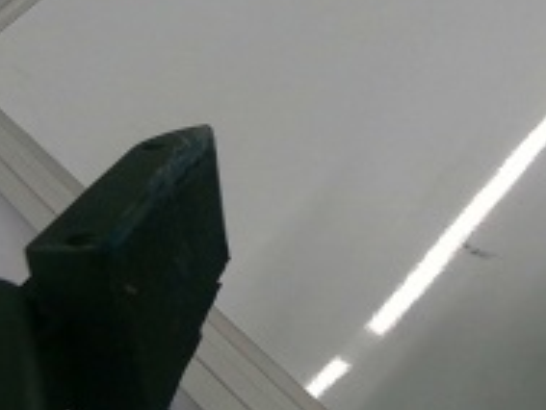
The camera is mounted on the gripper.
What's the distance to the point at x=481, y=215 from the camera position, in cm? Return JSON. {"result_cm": 13.8}
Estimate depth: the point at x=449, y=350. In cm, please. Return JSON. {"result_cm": 12.5}
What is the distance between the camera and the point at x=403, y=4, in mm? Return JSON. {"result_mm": 185}
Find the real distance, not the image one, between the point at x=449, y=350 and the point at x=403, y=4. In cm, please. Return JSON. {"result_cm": 10.9}
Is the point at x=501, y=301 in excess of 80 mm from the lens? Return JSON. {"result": true}
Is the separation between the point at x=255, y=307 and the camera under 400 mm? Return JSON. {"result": true}
